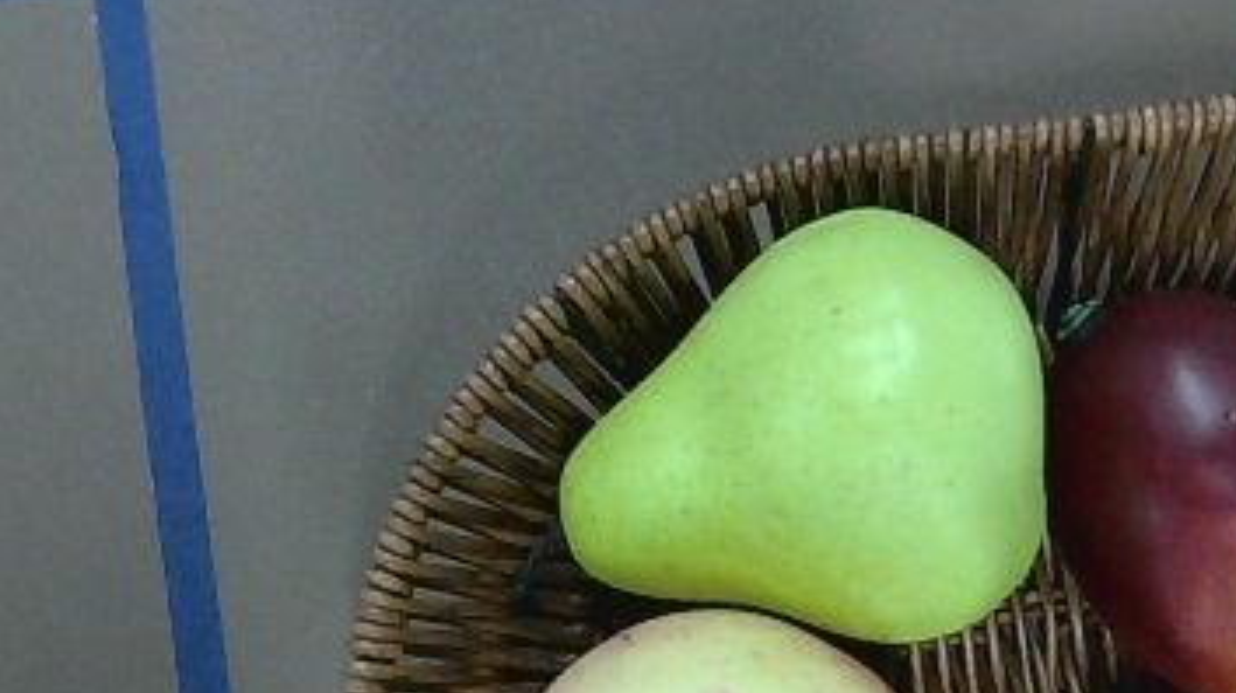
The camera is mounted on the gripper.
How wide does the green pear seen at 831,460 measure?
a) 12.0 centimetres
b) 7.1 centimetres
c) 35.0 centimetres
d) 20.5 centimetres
b
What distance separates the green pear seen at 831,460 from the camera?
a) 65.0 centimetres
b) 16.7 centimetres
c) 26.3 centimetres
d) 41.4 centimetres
c
